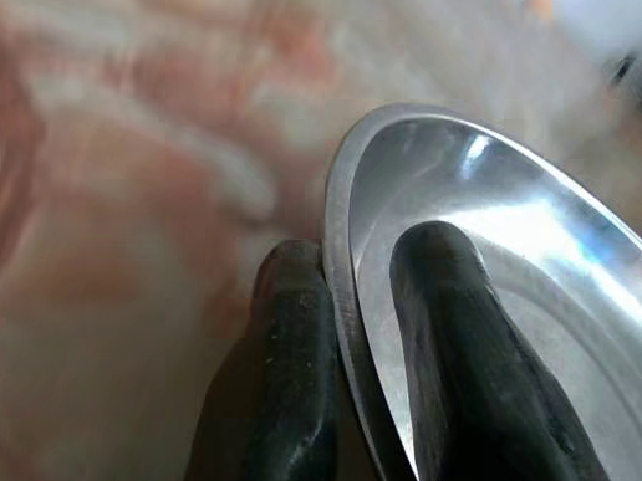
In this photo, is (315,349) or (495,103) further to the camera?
(495,103)

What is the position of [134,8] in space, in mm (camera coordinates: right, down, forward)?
(-65, -81, 176)

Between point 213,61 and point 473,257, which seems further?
point 213,61

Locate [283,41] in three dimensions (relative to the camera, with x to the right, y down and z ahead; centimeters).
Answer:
(-1.6, -8.6, 21.8)

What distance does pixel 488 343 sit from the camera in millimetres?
65

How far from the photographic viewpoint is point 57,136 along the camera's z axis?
130mm

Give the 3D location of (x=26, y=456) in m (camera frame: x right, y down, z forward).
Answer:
(-0.052, 0.038, 0.089)

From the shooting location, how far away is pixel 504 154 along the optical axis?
18.8 centimetres

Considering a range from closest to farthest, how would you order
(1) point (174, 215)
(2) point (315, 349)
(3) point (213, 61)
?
(2) point (315, 349), (1) point (174, 215), (3) point (213, 61)

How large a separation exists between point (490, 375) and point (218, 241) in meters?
0.091

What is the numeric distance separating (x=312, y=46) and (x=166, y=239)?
0.139m

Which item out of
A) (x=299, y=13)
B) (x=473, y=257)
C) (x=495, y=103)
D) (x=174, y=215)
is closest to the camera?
(x=473, y=257)

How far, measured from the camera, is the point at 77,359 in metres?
0.102

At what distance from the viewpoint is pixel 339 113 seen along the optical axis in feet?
0.668

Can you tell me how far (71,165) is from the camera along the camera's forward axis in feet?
0.415

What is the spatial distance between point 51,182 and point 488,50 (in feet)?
1.169

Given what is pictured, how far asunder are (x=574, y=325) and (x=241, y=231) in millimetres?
140

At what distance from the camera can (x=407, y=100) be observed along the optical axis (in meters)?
0.249

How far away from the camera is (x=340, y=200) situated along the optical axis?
122mm

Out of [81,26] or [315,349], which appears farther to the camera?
[81,26]

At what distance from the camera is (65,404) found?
0.315 feet

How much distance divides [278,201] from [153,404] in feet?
0.241

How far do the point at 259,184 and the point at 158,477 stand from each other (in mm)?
88
